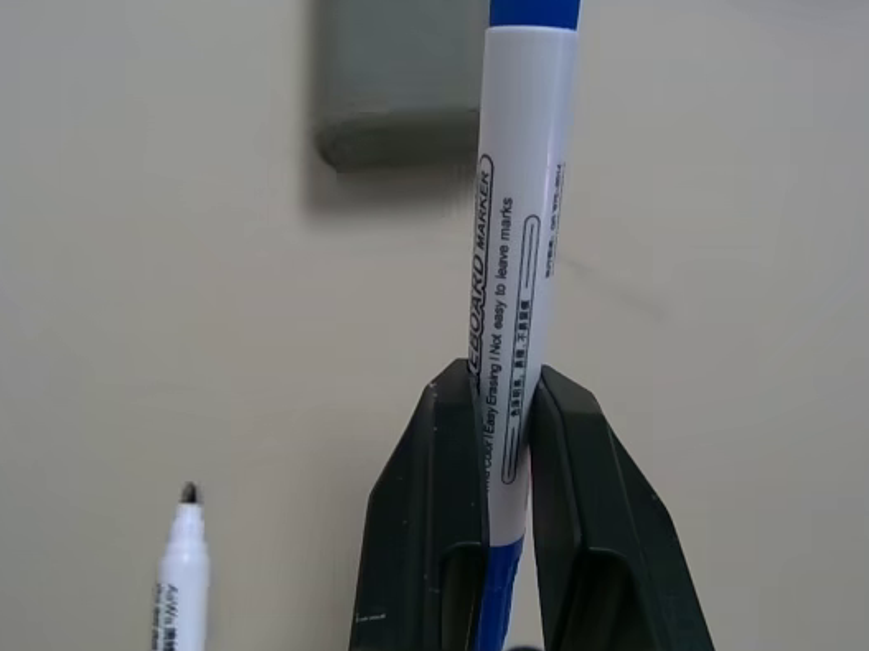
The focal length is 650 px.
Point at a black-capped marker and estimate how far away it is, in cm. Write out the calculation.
Pixel: (175, 615)
Opposite edges: (154, 613), (206, 615)
Apparent span = sqrt((206 - 154)^2 + (615 - 613)^2) = 52 px
True span ≈ 1.4 cm
Distance from the camera = focal length * true span / apparent span = 650 * 1.4 / 52 = 17.5 cm
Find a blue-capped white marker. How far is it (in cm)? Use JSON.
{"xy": [515, 234], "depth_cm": 10.3}
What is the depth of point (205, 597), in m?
0.182
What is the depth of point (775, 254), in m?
0.205
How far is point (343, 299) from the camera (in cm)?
21.0
